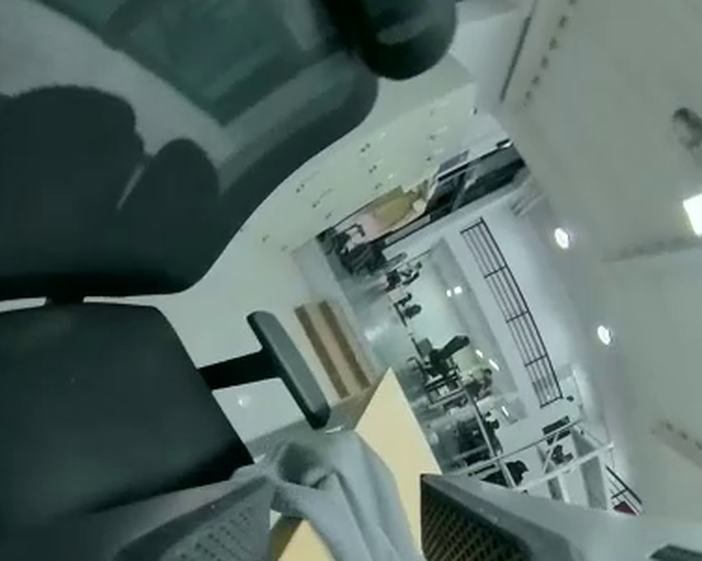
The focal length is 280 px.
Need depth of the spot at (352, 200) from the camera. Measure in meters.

Estimated at 2.222 m.

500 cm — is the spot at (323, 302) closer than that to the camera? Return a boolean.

True

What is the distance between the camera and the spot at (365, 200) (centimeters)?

233.0 cm from the camera.

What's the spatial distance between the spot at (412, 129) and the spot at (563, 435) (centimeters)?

Best guess: 310.3 cm.

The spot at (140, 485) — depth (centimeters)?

The depth is 25.0 cm.

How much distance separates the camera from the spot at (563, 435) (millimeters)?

Depth: 2213 mm.

